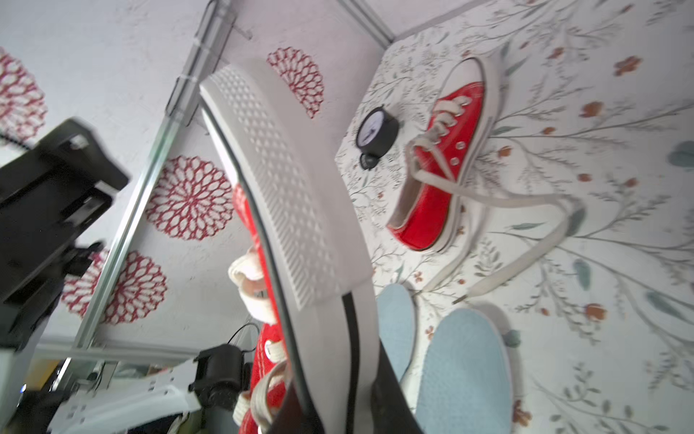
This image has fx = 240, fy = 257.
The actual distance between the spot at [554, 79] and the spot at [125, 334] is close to 101.0 centimetres.
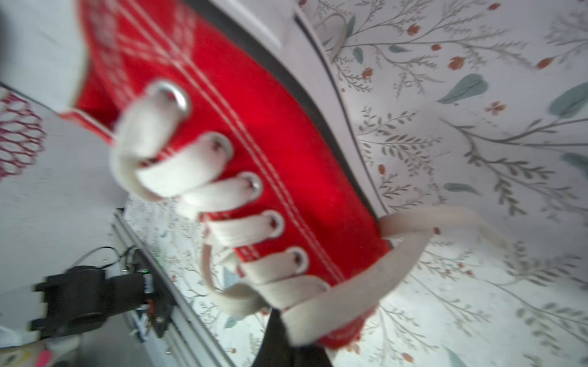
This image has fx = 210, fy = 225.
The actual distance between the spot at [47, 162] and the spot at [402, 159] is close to 73.9 centimetres.
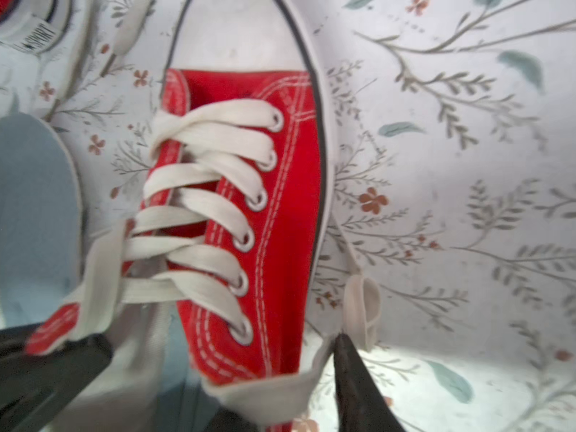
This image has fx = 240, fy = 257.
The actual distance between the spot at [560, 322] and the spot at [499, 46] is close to 12.9 centimetres.
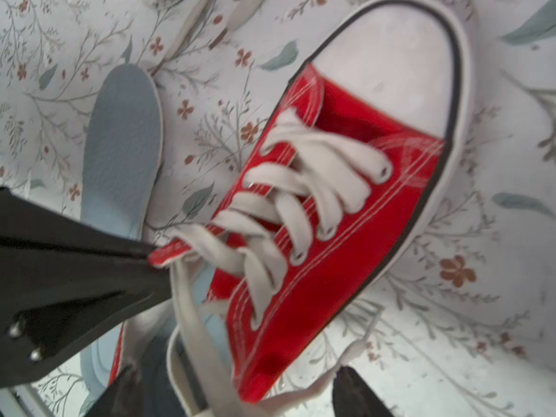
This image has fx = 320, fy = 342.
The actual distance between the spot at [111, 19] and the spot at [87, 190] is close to 14.6 centimetres.
